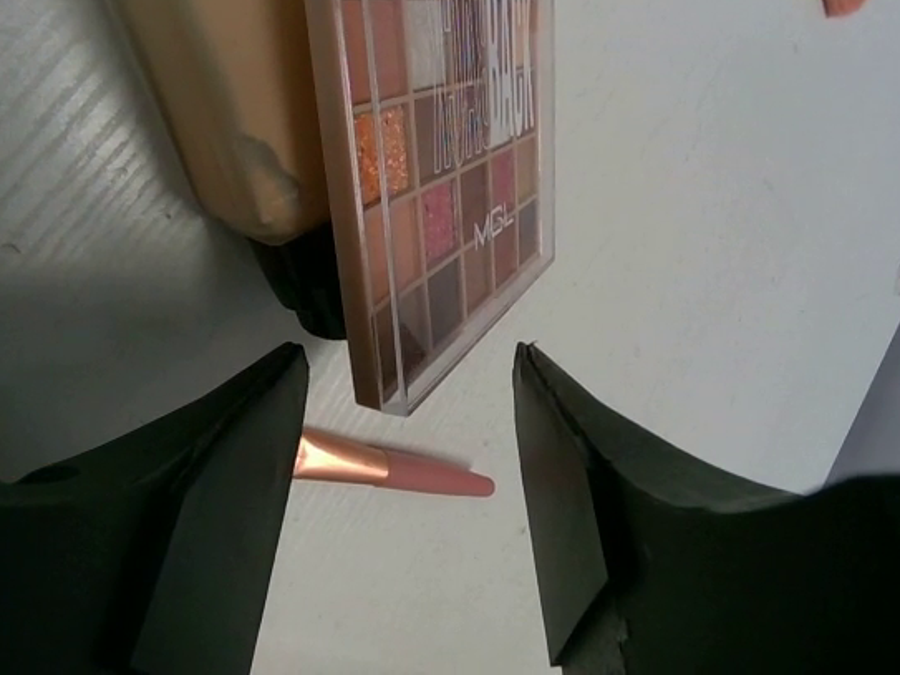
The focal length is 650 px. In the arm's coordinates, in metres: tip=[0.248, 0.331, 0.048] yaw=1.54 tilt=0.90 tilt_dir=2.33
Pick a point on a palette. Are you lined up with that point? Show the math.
Palette: pixel (443, 128)
Spot straight below the gripper: (407, 359)
Gap right in the image: about 0.010 m
Gap up in the image: about 0.051 m
Image right, in the arm's axes = (cos(yaw), sin(yaw)) = (cos(1.54), sin(1.54)) = (0.031, 1.000)
Image up, in the arm's axes = (-sin(yaw), cos(yaw)) = (-1.000, 0.031)
Move = gap right * image right + gap up * image up = 0.010 * (0.031, 1.000) + 0.051 * (-1.000, 0.031) = (-0.051, 0.012) m
Target = tip + move = (0.248, 0.331) + (-0.051, 0.012) = (0.197, 0.343) m
Length of the move = sqrt((-0.051)^2 + 0.012^2) = 0.052 m
Lined up (within 0.02 m)? 0.052 >= 0.02, so no
